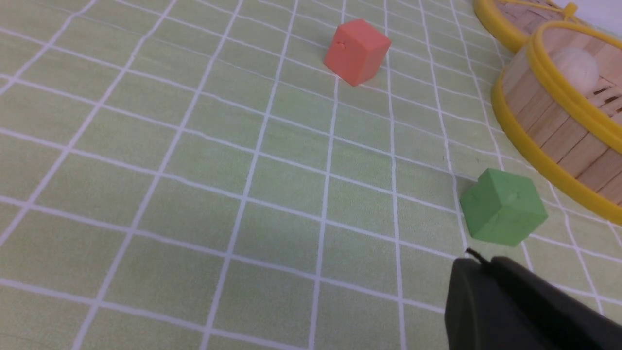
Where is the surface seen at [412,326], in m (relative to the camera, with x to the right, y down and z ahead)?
(0.052, 0.077, 0.232)

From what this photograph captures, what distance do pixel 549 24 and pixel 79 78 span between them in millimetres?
416

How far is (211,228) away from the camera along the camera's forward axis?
0.757ft

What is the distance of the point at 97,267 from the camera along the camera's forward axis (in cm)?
19.8

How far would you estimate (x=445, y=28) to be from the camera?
1.675ft

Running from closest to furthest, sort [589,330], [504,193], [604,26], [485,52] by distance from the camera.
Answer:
[589,330] < [504,193] < [485,52] < [604,26]

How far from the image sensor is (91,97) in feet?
0.859

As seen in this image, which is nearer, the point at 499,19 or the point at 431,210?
the point at 431,210

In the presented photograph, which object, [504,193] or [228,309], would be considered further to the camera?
[504,193]

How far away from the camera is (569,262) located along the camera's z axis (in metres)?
0.310

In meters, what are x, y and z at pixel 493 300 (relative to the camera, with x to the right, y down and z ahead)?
(0.038, 0.026, 0.094)

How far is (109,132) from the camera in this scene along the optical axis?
0.249m

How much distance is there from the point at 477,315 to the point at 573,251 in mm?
278

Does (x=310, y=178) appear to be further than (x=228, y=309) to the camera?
Yes

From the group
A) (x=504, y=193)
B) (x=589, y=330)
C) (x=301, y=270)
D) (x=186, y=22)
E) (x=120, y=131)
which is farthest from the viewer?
(x=186, y=22)

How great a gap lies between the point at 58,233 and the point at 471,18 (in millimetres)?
531

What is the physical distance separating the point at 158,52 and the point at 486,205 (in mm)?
246

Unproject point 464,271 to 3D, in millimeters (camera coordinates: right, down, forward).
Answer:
(37, 22, 106)

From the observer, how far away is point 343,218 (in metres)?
0.265

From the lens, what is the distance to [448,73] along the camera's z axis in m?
0.437

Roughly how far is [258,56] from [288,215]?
0.155 m

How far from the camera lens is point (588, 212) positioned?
35.8cm

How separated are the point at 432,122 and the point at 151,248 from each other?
251mm
